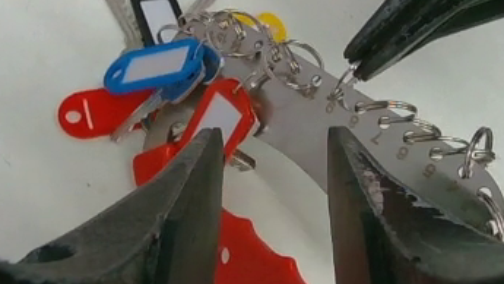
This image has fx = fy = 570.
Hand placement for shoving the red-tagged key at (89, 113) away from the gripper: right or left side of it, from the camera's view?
Right.
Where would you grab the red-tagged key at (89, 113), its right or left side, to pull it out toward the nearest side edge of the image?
Left.
